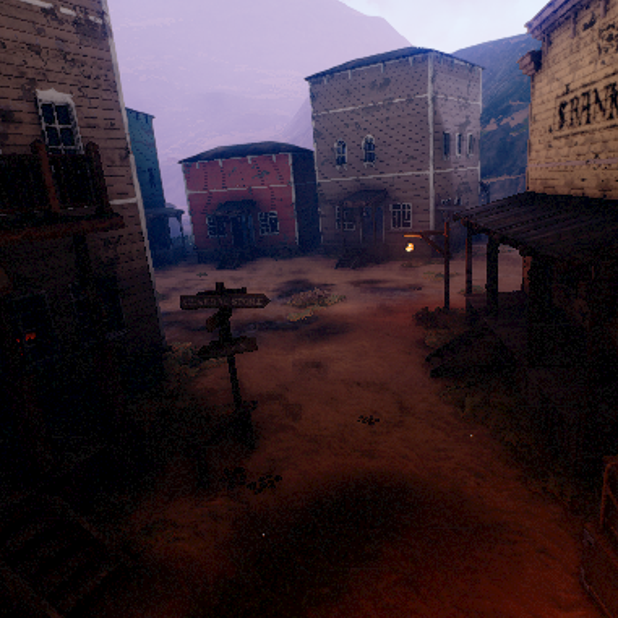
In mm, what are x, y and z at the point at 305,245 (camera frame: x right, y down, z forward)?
(-214, -4511, 38579)

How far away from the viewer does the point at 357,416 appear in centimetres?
1162

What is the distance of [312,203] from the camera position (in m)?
40.0

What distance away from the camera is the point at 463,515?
787cm

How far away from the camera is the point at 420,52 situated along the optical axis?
94.8ft

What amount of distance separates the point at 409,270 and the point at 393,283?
333cm

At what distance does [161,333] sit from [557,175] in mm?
11647

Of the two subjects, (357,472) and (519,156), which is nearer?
(357,472)

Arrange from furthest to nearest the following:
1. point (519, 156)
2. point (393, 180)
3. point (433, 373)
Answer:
point (519, 156)
point (393, 180)
point (433, 373)

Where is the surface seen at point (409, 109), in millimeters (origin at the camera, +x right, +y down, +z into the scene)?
(5692, -11126, 30181)

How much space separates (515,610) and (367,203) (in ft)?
86.4

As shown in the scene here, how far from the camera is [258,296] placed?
33.4 ft

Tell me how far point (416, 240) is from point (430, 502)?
81.9 feet

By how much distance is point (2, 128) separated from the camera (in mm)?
10503

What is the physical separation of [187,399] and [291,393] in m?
2.69

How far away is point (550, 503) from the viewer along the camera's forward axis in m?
7.94

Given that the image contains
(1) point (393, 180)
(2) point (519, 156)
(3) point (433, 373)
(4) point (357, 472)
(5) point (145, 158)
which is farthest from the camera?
(2) point (519, 156)

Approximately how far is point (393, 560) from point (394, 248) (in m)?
27.1

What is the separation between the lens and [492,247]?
14527 mm

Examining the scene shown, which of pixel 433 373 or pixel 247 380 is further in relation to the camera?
pixel 247 380

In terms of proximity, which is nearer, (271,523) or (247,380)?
(271,523)

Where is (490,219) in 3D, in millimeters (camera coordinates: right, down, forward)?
(4714, -2265, 13615)

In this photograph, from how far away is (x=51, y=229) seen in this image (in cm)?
774
